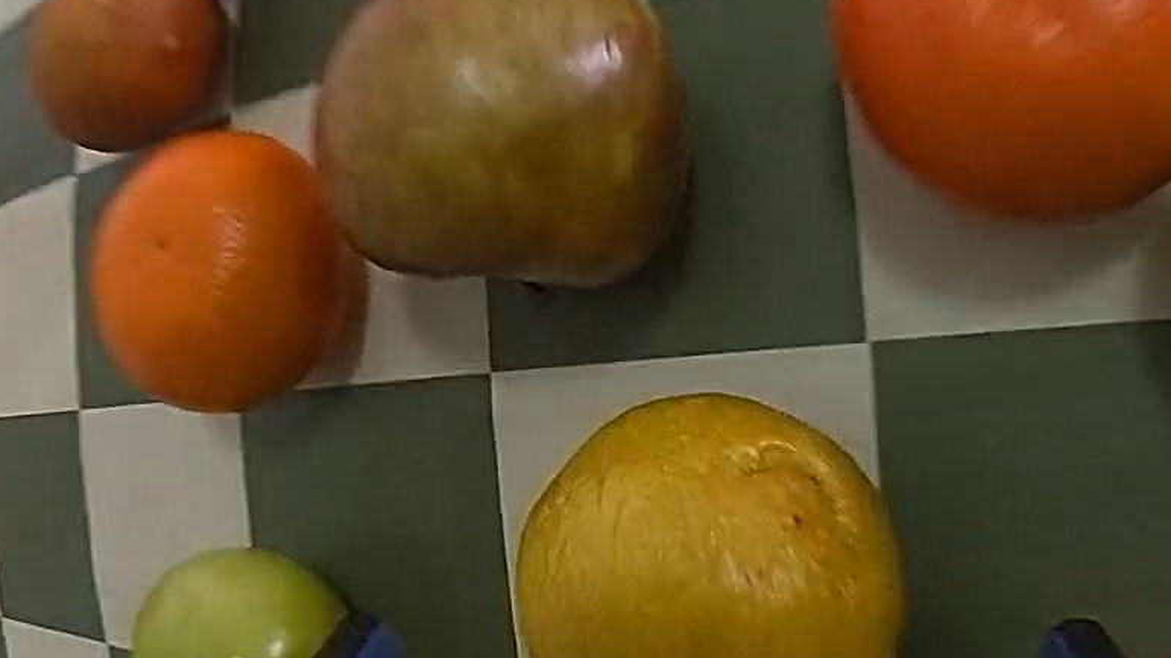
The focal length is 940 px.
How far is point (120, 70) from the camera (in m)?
0.183
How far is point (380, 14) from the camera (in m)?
0.133
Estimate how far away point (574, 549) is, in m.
0.129
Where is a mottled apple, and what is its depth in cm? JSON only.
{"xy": [505, 116], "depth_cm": 12.6}
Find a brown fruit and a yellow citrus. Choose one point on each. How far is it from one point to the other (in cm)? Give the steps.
Brown fruit: pixel (125, 47), depth: about 18.2 cm
Yellow citrus: pixel (710, 610), depth: about 12.4 cm
Difference in the image plane: about 17.8 cm
Depth difference = 18.2 - 12.4 = 5.8 cm
Total distance = sqrt(difference in the image plane^2 + depth difference^2) = sqrt(17.8^2 + 5.8^2) = 18.7 cm
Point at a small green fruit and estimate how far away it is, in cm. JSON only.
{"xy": [231, 648], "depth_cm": 17.1}
